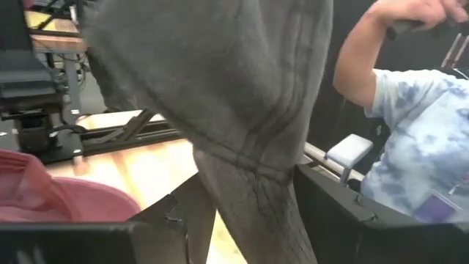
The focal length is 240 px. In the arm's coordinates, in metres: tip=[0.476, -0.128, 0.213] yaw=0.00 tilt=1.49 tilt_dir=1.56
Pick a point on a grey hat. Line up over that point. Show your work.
Grey hat: pixel (252, 198)
Going straight down, the gripper lands at: (257, 175)
Offset right in the picture ≈ -0.003 m
Offset up in the picture ≈ -0.011 m
Picture right, in the arm's axes = (cos(yaw), sin(yaw)) = (cos(0.00), sin(0.00)) = (1.000, 0.000)
Picture up, in the arm's axes = (-sin(yaw), cos(yaw)) = (0.000, 1.000)
Move = offset right × picture right + offset up × picture up = -0.003 × (1.000, 0.000) + (-0.011) × (0.000, 1.000) = (-0.003, -0.011) m
Goal = tip + move = (0.476, -0.128) + (-0.003, -0.011) = (0.473, -0.139) m
Length of the move = √((-0.003)² + (-0.011)²) = 0.011 m
Lined up to begin with (within 0.02 m)? 0.011 < 0.02, so yes
